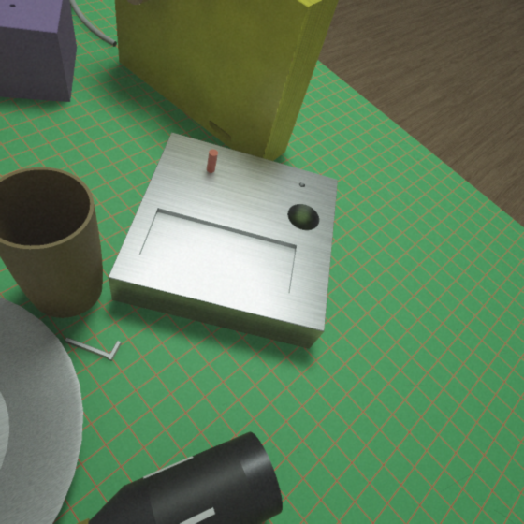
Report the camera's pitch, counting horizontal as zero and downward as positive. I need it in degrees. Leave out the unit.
56
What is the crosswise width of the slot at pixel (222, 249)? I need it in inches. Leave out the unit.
1.7
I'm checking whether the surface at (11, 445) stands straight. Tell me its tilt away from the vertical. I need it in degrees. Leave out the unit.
68
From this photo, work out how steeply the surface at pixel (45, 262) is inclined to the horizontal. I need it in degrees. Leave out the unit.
90
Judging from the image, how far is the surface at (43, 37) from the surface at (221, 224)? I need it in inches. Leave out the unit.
8.3
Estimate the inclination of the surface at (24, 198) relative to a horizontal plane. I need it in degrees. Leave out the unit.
90
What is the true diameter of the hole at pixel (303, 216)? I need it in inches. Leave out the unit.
1.0
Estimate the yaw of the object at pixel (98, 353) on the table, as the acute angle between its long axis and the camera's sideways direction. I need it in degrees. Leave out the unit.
17
